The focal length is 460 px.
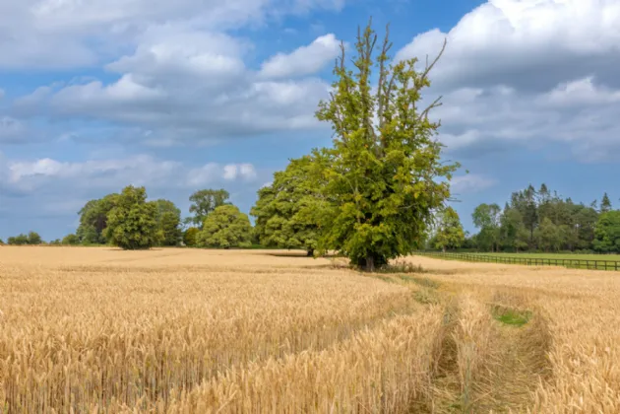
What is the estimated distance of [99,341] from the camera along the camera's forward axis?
5969 mm

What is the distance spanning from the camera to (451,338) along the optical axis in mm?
9695

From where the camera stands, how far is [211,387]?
4.25 meters

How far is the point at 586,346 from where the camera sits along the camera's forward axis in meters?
6.59

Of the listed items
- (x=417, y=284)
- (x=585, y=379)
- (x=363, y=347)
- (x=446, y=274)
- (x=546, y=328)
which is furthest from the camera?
(x=446, y=274)

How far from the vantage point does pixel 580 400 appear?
156 inches

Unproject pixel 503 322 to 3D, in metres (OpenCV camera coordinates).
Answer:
(5.71, 3.42, 13.49)

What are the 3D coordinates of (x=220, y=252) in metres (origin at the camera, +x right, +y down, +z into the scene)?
(-14.76, 7.58, 75.69)

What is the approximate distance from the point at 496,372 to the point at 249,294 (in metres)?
6.43

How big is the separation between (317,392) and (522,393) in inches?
167

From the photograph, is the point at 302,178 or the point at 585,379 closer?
the point at 585,379

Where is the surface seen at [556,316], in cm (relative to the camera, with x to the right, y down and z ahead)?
(525, 233, 972)

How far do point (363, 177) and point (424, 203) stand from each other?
4525mm

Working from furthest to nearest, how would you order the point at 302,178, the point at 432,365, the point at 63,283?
the point at 302,178 → the point at 63,283 → the point at 432,365

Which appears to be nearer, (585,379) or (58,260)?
(585,379)

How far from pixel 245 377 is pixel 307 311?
385 cm

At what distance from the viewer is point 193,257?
198ft

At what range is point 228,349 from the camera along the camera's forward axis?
21.5 ft

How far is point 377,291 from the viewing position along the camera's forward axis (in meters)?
13.7

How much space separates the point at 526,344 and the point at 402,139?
23.7 metres

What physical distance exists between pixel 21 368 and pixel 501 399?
251 inches

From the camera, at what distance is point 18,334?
5.84m

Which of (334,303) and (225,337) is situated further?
(334,303)
